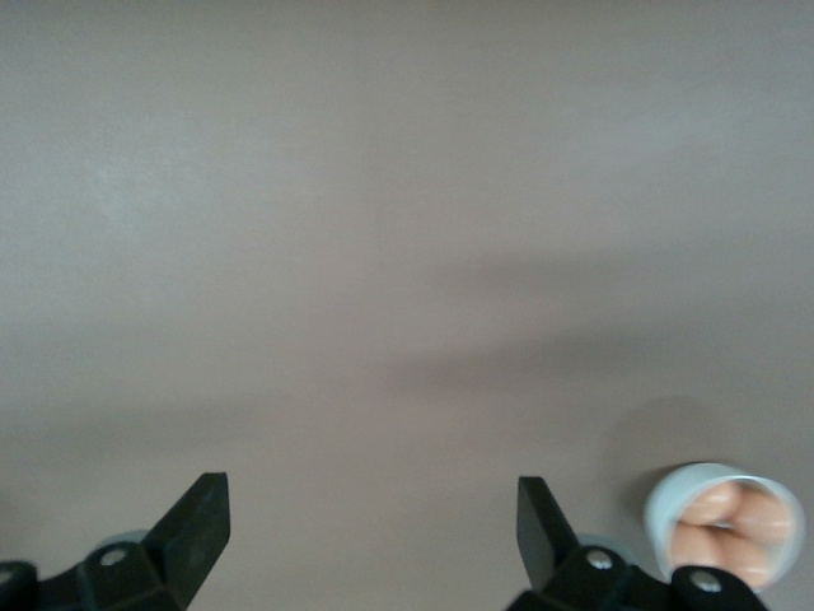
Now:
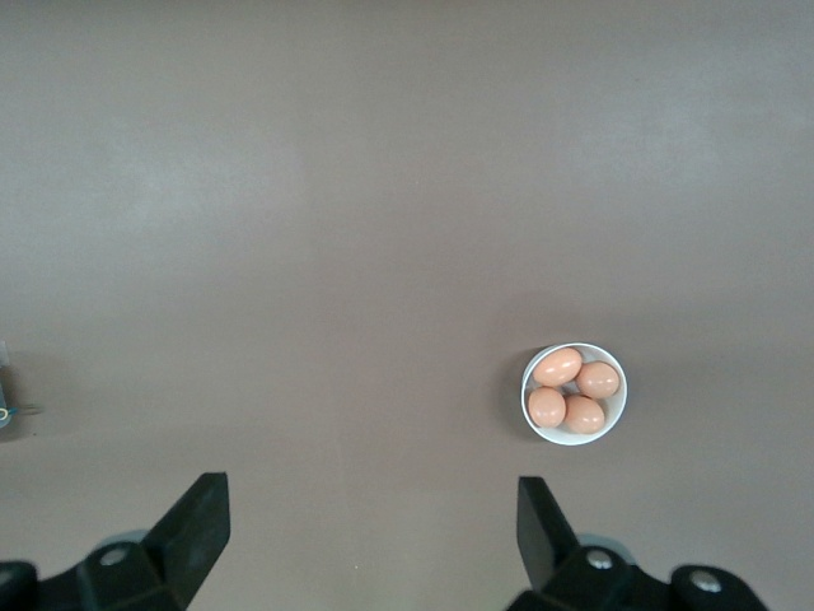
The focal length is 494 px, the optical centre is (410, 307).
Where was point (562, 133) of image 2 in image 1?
[726, 190]
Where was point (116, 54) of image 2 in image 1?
[106, 75]
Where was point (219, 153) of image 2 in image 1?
[257, 217]
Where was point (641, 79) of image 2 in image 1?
out of view
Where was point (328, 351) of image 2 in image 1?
[406, 478]
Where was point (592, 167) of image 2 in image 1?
[760, 236]
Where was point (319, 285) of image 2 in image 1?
[396, 394]
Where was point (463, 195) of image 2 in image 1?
[592, 274]
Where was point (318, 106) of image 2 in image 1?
[399, 152]
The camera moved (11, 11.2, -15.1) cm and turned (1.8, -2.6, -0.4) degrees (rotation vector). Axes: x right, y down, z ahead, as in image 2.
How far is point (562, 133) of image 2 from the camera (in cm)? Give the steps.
Match in image 1: (726, 190)
Lens distortion: small
Without the rotation = (726, 190) rotated by (-1.8, 2.6, 0.4) degrees = (757, 205)
Parallax in x = 757 − 562 = 195 px
Pixels from centre = 757 − 410 = 347 px
Depth = (focal length × move right − pixels from centre × move ahead) / parallax = (494 × 11 − 347 × (-15.1)) / 195 = (5434 − (-5239.7)) / 195 = 10673.7 / 195 = 54.7 cm
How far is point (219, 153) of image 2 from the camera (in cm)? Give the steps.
Match in image 1: (257, 217)
Lens distortion: small
Without the rotation = (257, 217) rotated by (-1.8, 2.6, 0.4) degrees = (283, 233)
Parallax in y = 233 − 153 = 80 px
Pixels from centre = 233 − 307 = -74 px
Depth = (focal length × move down − pixels from centre × move ahead) / parallax = (494 × 11.2 − (-74) × (-15.1)) / 80 = (5532.8 − 1117.4) / 80 = 4415.4 / 80 = 55.2 cm
